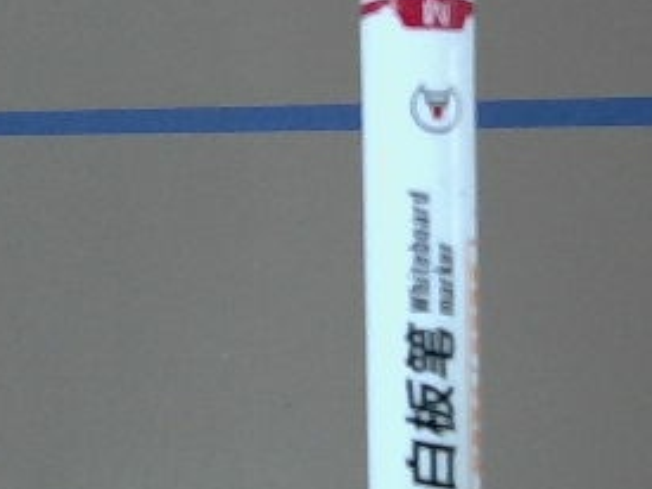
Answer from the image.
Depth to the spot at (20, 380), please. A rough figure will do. 19 inches from the camera.
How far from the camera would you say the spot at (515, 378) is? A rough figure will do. The camera is 16 inches from the spot at (515, 378).
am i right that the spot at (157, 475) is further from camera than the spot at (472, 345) yes
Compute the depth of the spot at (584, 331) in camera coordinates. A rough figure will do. 16 inches.
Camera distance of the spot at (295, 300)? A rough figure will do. Depth: 17 inches.
